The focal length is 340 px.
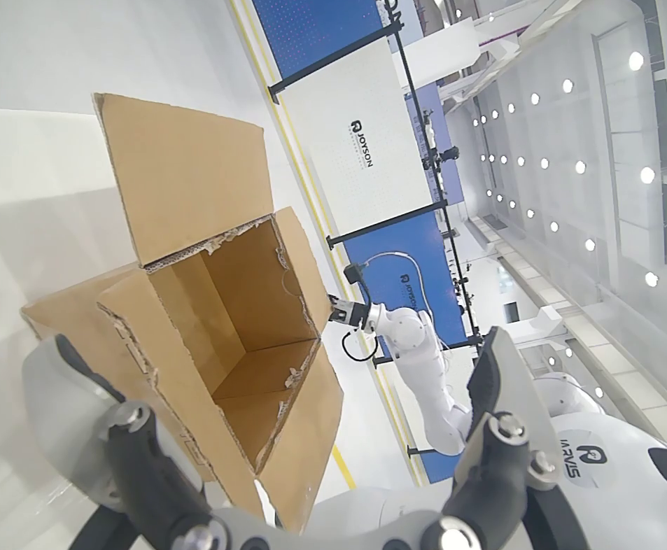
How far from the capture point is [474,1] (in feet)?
21.228

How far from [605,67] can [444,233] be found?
4225 mm

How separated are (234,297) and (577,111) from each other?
7082mm

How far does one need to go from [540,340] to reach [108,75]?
7221mm

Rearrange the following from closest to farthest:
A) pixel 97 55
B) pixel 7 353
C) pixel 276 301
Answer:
pixel 7 353 < pixel 276 301 < pixel 97 55

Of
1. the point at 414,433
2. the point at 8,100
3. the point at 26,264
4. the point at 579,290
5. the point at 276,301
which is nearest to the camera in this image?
the point at 26,264

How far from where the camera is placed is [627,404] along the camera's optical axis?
15.870 ft

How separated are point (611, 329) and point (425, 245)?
15.749ft

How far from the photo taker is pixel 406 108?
286.7 centimetres

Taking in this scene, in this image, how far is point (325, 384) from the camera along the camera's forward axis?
1.774ft

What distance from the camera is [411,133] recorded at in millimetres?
2924

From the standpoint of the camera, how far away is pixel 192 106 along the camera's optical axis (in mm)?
1842

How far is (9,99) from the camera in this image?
0.944 metres

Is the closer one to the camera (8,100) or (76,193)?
(76,193)

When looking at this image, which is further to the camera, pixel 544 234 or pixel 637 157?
pixel 544 234

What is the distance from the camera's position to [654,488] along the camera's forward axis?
340mm

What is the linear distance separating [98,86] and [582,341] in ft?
23.715

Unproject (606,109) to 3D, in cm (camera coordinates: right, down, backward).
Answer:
(402.3, -245.0, -506.3)

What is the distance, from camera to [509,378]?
10.2 centimetres

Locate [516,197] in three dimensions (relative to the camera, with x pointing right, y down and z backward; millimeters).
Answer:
(4184, -1759, -7885)

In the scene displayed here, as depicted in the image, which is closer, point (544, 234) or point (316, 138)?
point (316, 138)

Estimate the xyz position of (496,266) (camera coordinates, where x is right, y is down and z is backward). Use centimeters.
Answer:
(348.9, -18.6, -726.0)

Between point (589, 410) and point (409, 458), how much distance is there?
12.597 ft
